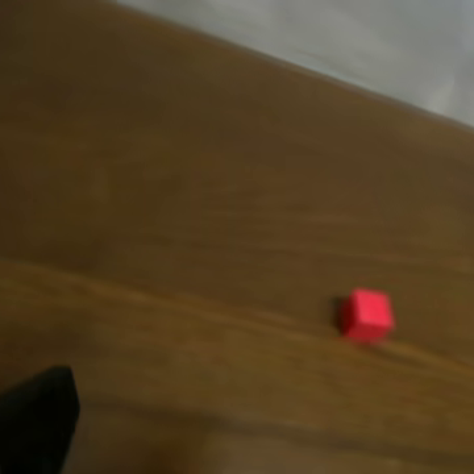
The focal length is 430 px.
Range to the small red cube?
The small red cube sits about 11.8 in away.

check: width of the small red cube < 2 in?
Yes.

